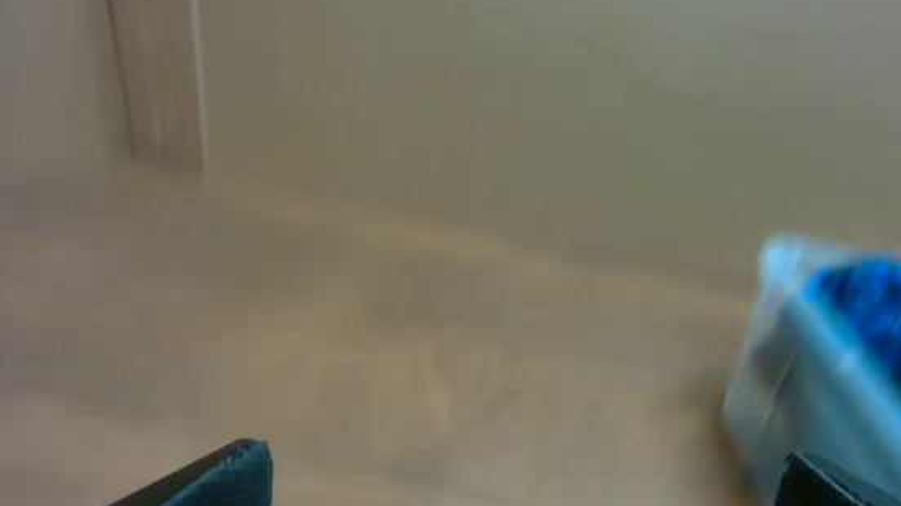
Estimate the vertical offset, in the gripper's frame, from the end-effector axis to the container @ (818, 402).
down: 113 millimetres
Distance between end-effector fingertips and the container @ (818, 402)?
254 millimetres
